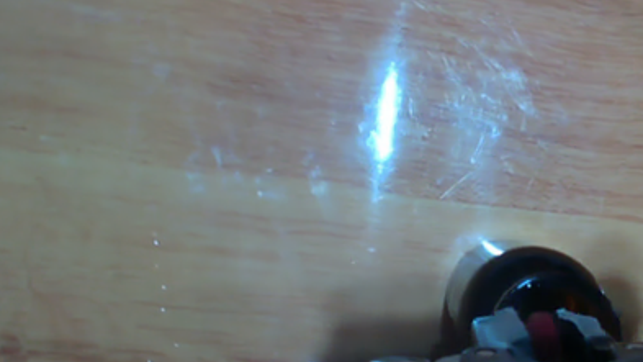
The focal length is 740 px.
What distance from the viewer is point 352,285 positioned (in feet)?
1.114

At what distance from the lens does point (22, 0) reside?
35.9 centimetres

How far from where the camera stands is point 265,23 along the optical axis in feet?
1.143

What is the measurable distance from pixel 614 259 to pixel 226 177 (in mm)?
182

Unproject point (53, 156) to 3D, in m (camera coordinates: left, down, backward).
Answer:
(0.121, -0.011, -0.354)

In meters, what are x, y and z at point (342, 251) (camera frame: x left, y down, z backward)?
(-0.010, 0.032, -0.341)

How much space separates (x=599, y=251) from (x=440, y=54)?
117 millimetres

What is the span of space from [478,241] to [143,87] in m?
0.170

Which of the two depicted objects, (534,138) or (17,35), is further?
(17,35)

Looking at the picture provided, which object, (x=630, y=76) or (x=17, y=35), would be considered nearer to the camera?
(x=630, y=76)

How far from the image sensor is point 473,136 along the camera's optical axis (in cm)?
33.8

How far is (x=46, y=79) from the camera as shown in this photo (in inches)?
14.01

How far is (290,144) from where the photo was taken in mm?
345

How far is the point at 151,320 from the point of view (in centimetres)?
34.6

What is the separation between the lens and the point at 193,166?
348 mm

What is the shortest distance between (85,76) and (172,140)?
0.162 ft

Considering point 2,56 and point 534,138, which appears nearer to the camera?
point 534,138
